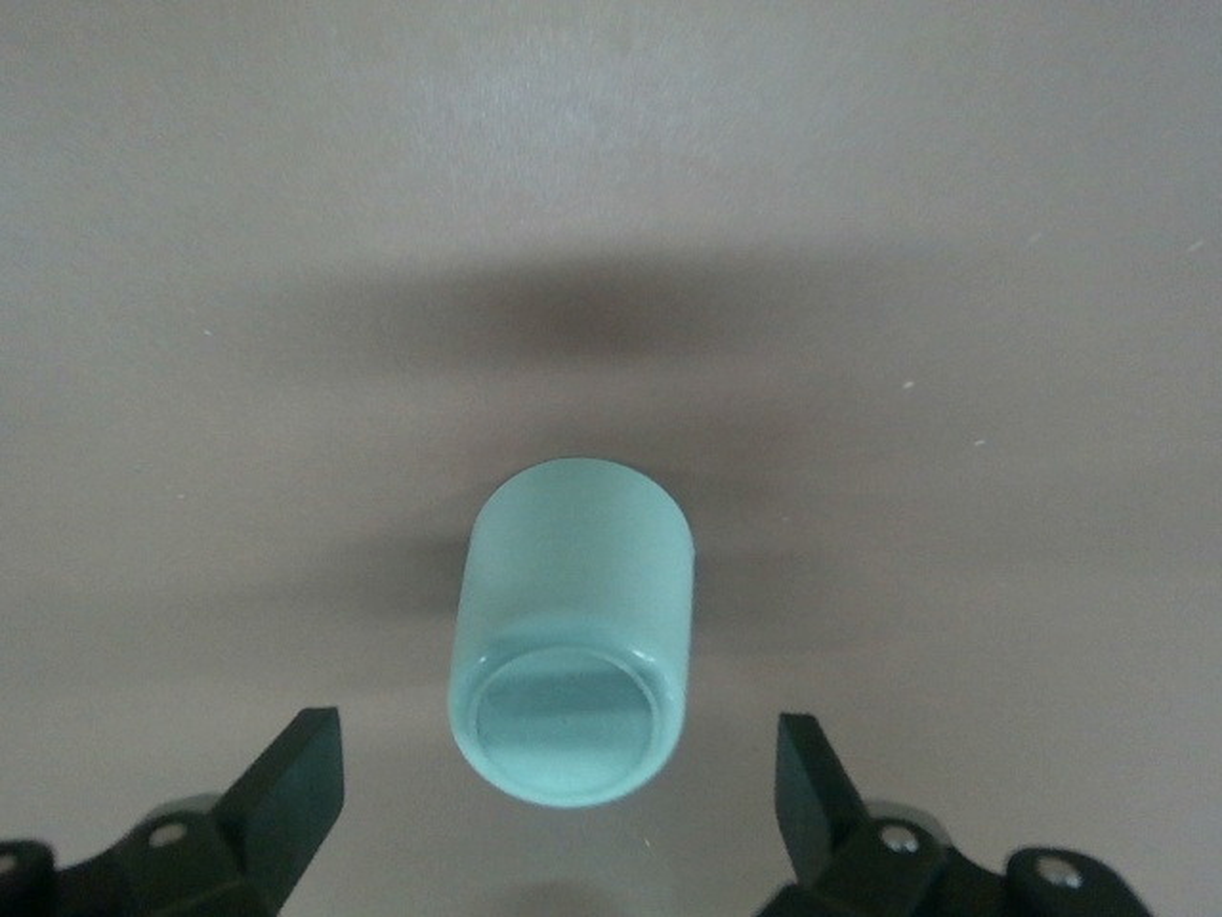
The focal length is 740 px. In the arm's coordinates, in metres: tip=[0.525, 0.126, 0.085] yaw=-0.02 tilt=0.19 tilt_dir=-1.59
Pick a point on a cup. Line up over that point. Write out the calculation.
Cup: at (573, 631)
Spot straight below the gripper: (568, 713)
Error right in the image: about 0.002 m
Error up in the image: about 0.021 m
Image right, in the arm's axes = (cos(yaw), sin(yaw)) = (cos(-0.02), sin(-0.02)) = (1.000, -0.020)
Image up, in the arm's axes = (-sin(yaw), cos(yaw)) = (0.020, 1.000)
Move = error right * image right + error up * image up = 0.002 * (1.000, -0.020) + 0.021 * (0.020, 1.000) = (0.002, 0.021) m
Target = tip + move = (0.525, 0.126) + (0.002, 0.021) = (0.527, 0.147) m
Length of the move = sqrt(0.002^2 + 0.021^2) = 0.021 m
Already lined up (within 0.02 m)? 0.021 >= 0.02, so no
